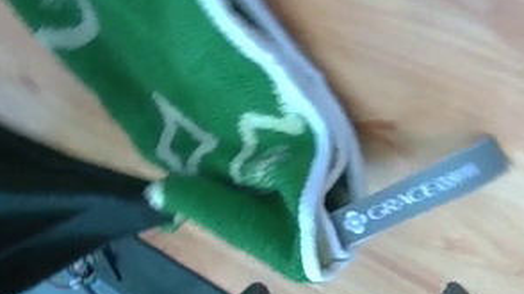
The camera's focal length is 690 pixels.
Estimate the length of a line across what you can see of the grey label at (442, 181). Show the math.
True size ~ 5.9 cm
Opposite edges: (339, 232), (501, 153)
Size in pixels = sqrt((501 - 339)**2 + (232 - 153)**2) = 180 px
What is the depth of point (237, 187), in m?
0.272
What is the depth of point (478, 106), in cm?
19.8
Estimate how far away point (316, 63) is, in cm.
23.0
